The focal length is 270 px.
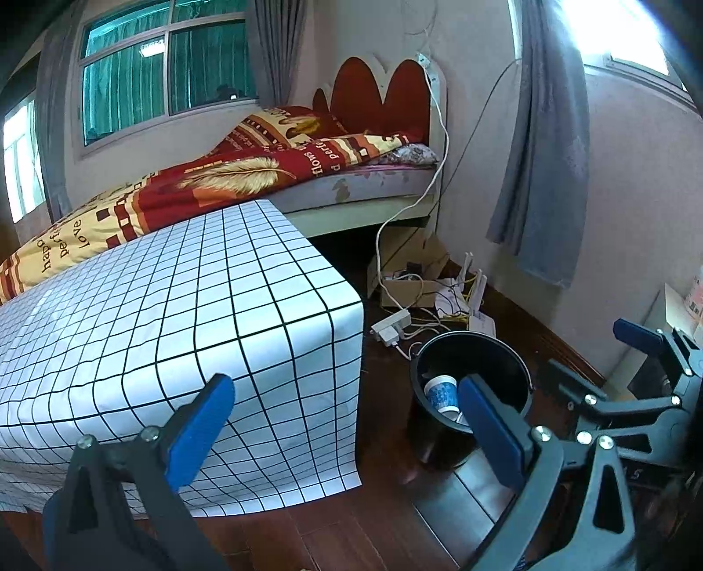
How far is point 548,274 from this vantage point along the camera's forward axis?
0.534 m

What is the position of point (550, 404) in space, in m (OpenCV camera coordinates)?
(0.616, 0.311, 0.575)

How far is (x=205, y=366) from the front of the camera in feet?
0.727

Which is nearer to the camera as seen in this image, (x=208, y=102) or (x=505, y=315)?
(x=505, y=315)

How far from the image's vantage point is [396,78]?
2.941 feet

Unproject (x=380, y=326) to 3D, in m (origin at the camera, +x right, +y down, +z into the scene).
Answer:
(0.113, 0.083, 0.821)

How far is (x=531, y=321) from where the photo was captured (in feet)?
2.578

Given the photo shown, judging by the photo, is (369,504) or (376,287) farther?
(376,287)

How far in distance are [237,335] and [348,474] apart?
43.3 centimetres

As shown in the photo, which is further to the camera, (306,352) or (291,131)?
(291,131)

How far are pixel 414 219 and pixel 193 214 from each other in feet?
2.867

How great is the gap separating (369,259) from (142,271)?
0.982m

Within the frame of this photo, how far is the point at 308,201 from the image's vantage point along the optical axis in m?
0.787

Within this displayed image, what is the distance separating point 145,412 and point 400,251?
106.4 centimetres

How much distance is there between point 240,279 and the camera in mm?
325

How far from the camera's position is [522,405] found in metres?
0.377

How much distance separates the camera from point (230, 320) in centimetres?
25.8

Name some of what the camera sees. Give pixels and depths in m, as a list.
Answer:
- patterned cup (442, 391): 0.491 m
- bin (496, 366): 0.498 m
